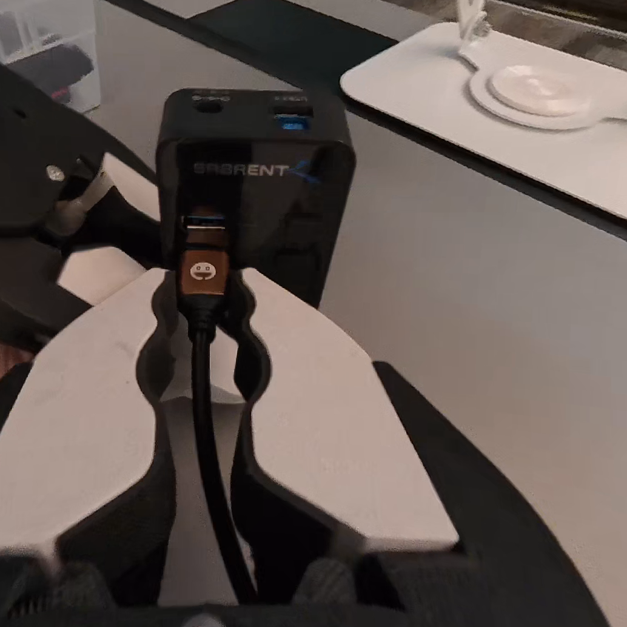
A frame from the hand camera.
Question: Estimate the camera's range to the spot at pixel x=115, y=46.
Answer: 37.4 cm

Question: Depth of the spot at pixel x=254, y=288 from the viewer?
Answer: 11.7 cm

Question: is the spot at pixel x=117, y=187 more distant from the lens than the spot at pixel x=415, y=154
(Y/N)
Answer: N

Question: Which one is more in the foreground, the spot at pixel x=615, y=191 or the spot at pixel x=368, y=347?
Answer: the spot at pixel x=368, y=347

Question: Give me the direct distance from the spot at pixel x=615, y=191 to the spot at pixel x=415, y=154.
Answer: 10.7 cm

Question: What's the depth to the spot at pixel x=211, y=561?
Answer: 15.9 cm

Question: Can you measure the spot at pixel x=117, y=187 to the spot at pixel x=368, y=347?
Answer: 12.5 cm

